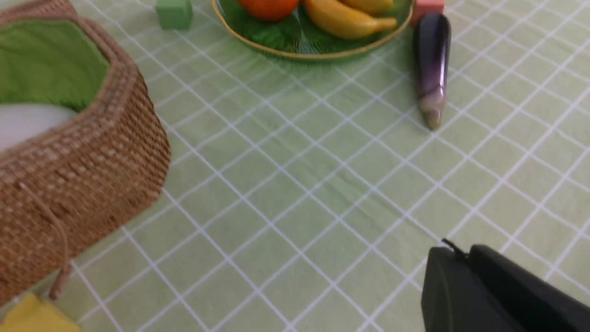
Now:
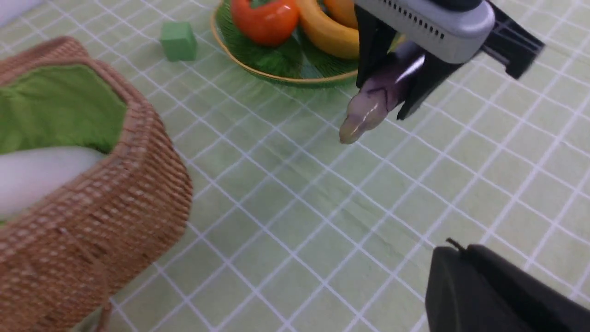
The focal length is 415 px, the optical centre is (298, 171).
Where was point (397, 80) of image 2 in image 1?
moved
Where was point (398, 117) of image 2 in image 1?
moved
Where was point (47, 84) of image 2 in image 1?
[26, 37]
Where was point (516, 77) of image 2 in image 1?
moved
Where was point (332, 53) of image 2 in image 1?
[331, 30]
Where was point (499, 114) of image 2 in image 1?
[497, 105]
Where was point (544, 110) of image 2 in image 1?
[542, 104]
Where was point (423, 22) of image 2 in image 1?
moved
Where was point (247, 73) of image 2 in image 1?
[242, 45]
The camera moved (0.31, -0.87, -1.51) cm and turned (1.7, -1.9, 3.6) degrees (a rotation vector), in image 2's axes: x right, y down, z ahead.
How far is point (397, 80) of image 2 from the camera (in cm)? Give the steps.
Match in image 1: it moved, so can't triangulate
Estimated depth ≈ 31.1 cm
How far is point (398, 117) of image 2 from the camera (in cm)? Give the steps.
Match in image 1: it moved, so can't triangulate
Estimated depth ≈ 34.2 cm
